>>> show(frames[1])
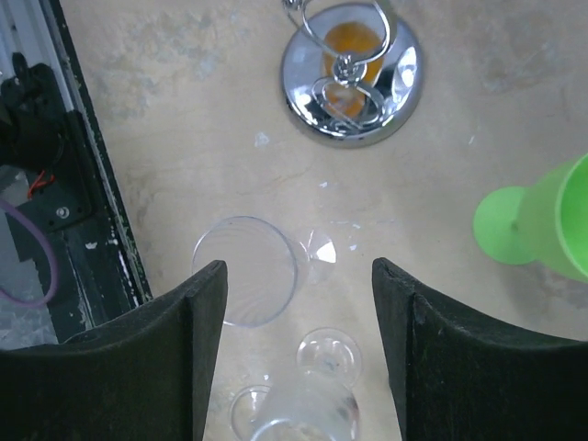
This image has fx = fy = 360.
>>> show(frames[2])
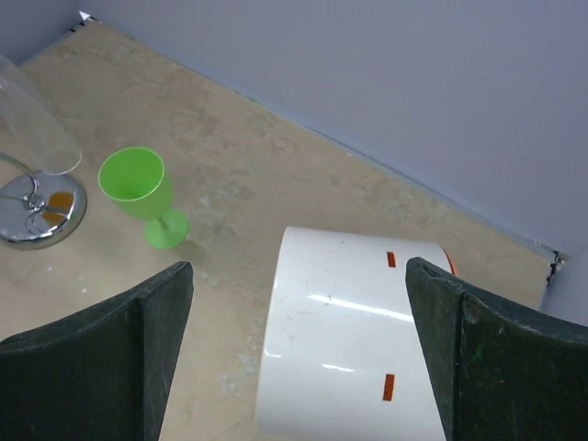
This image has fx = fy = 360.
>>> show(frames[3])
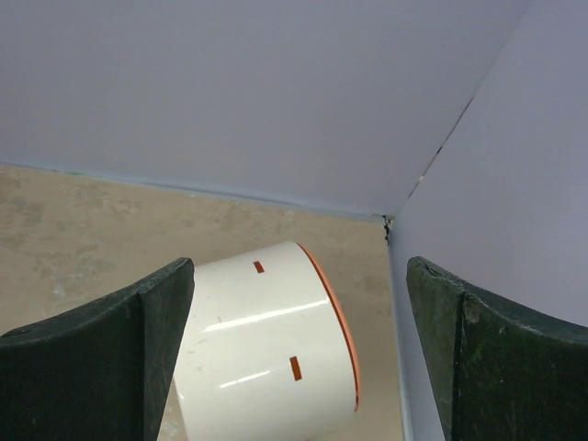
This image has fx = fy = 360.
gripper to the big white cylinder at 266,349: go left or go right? left
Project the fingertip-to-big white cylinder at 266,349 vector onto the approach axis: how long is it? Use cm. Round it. 4
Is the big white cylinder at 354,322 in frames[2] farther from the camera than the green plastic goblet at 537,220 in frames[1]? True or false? True
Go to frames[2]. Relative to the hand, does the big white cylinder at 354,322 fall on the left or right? right
